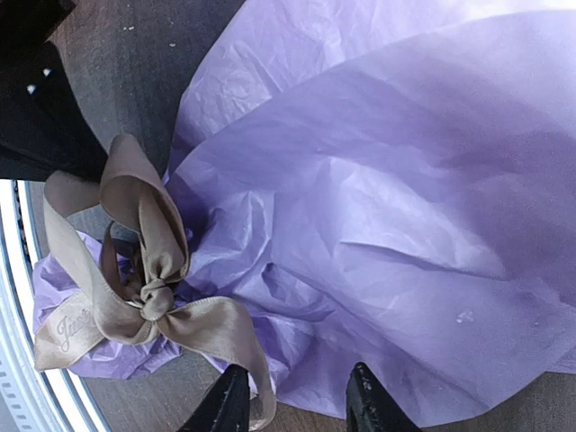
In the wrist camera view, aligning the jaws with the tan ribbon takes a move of 6.4 cm left and 1.1 cm up.
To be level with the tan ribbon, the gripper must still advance 1.6 cm.
